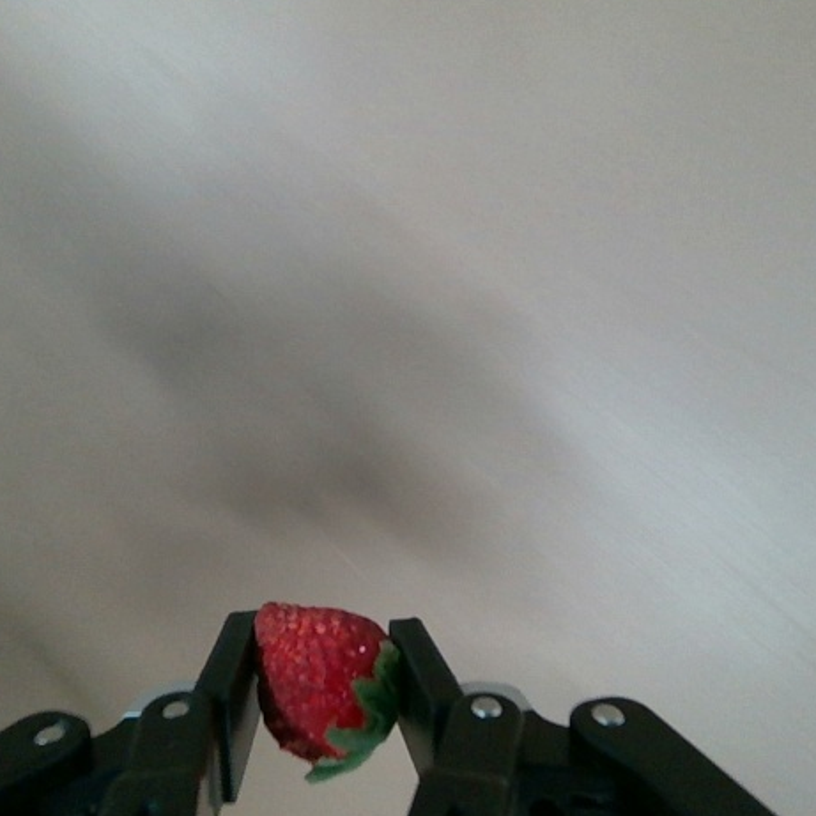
Measured across, the strawberry comes to 2.8 cm.
The distance between the lens and the strawberry is 13.5 cm.
